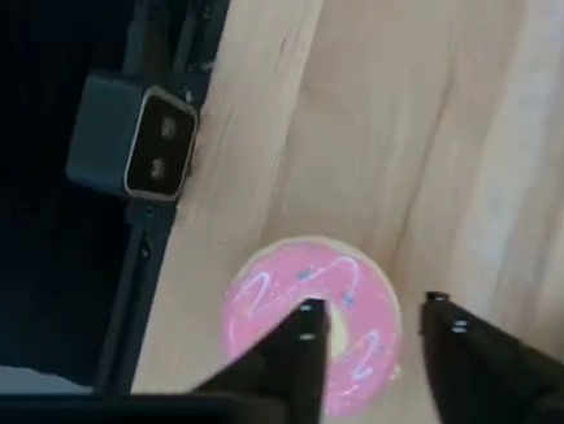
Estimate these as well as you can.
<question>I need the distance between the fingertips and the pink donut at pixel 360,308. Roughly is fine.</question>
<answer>3 inches.</answer>
